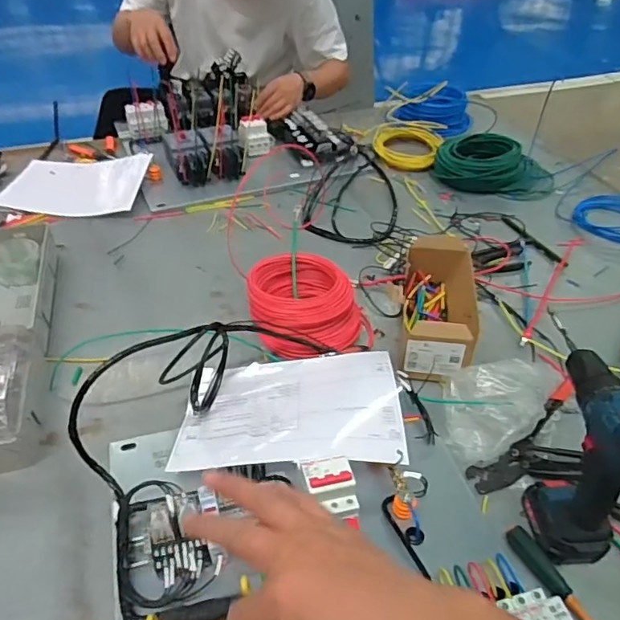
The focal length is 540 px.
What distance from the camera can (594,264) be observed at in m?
1.018

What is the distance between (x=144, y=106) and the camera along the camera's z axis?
1.320 m

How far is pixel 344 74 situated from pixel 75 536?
1400 mm

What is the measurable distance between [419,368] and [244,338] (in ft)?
0.887

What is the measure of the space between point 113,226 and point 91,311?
0.861 feet

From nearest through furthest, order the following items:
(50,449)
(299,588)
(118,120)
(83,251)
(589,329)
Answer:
(299,588), (50,449), (589,329), (83,251), (118,120)

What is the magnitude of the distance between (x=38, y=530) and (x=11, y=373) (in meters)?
0.195

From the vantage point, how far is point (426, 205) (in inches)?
45.53

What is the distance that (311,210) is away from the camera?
112.2 centimetres

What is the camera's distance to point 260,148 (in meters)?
1.291

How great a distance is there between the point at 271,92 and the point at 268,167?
238 millimetres

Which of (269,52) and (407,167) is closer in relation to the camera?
(407,167)

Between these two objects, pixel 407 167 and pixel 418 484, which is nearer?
pixel 418 484

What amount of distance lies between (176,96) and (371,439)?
1039 mm

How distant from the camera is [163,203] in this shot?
1.153 meters

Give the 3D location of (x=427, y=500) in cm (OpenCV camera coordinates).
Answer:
(14.8, 24.0, 65.5)

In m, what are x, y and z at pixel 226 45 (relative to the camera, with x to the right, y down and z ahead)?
(-0.226, -0.716, 1.519)

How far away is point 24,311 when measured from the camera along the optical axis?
882mm

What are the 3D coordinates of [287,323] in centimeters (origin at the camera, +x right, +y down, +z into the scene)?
(-3.3, 2.2, 82.1)

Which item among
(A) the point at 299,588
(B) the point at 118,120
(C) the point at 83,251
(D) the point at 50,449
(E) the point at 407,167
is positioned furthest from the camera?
(B) the point at 118,120

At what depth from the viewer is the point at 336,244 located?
1.058 m

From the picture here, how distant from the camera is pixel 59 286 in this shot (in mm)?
934
